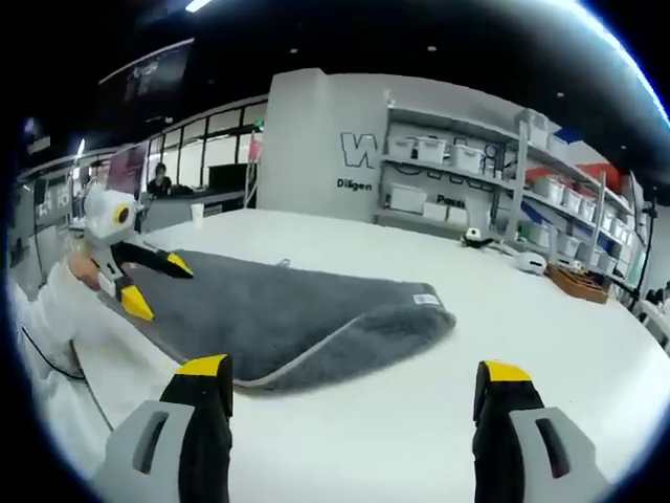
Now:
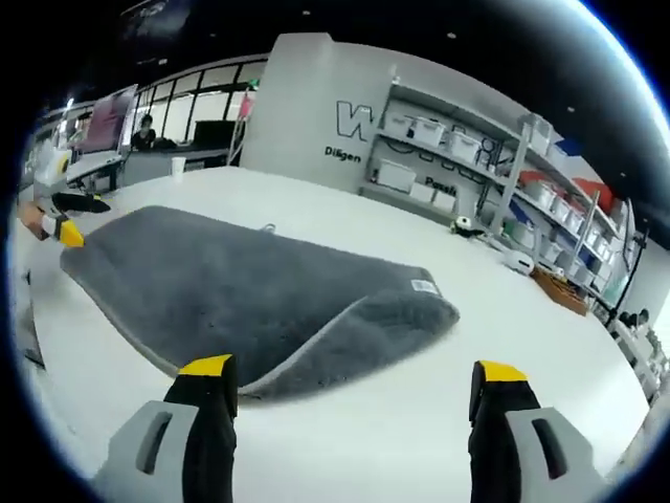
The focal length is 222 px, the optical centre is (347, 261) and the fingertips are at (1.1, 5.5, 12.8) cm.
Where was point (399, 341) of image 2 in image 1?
[395, 345]
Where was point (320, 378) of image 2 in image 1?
[324, 375]
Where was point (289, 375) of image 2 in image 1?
[295, 372]
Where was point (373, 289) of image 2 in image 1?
[374, 305]
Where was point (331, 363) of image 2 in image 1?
[333, 363]
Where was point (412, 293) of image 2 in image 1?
[411, 306]
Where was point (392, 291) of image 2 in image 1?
[390, 306]
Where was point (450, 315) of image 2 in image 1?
[445, 321]
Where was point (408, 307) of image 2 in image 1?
[404, 317]
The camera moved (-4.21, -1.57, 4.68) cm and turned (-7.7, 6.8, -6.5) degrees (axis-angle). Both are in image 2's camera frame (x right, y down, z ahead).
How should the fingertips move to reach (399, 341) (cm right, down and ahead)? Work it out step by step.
Same point in image 1: (395, 345)
Lens distortion: small
Corrected for the turn = (395, 345) rotated by (7.7, -6.8, 6.5) degrees = (359, 314)
Shift in x = 359 - 399 = -40 px
Pixels from centre = 359 - 347 = 12 px
Depth = (focal length * move right - pixels from centre * move ahead) / shift = (222 * (-4.21) - 12 * 4.68) / (-40) = (-934.62 - 56.16) / (-40) = -990.78 / (-40) = 24.8 cm
Right of the camera: about 6.2 cm
Down from the camera: about 9.5 cm
From the fingertips = (right, down, depth) - fingertips = (6.2, 9.5, 24.8) - (1.1, 5.5, 12.8) = (5.1, 4.0, 12.0) cm
Between the fingers? no
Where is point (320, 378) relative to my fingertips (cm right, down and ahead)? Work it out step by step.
Same point in image 1: (324, 375)
Lens distortion: small
Corrected for the turn = (324, 375) rotated by (7.7, -6.8, 6.5) degrees = (288, 337)
Shift in y = 337 - 378 = -41 px
Pixels from centre = 337 - 261 = 76 px
Depth = (focal length * move down - pixels from centre * move ahead) / shift = (222 * (-1.57) - 76 * 4.68) / (-41) = (-348.54 - 355.68) / (-41) = -704.22 / (-41) = 17.2 cm
Right of the camera: about -2.3 cm
Down from the camera: about 10.2 cm
From the fingertips = (right, down, depth) - fingertips = (-2.3, 10.2, 17.2) - (1.1, 5.5, 12.8) = (-3.4, 4.7, 4.4) cm
Between the fingers? no
